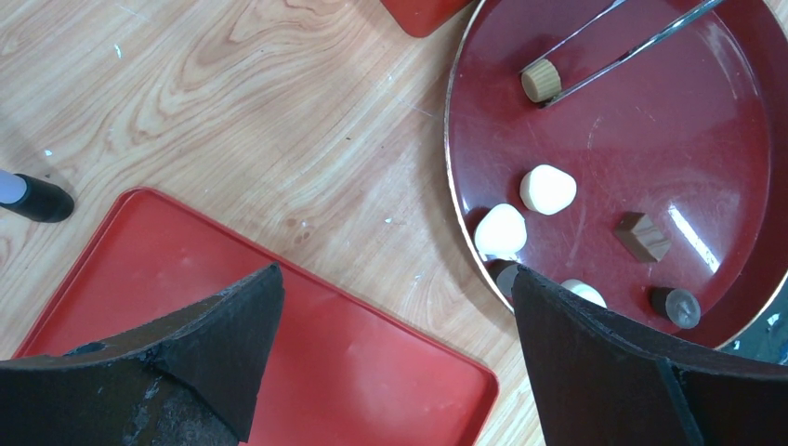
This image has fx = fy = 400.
If the flat red lid and the brown square got mixed up and traded places, where would the flat red lid sit relative to the brown square afterward, left or right?
Answer:
Right.
In a horizontally flipped copy of this photo, which side would the flat red lid be on compared with the brown square, right or left?
Answer:
Right.
If the photo were a map with north at the top, would the brown square be north of the flat red lid?
Answer:
Yes.
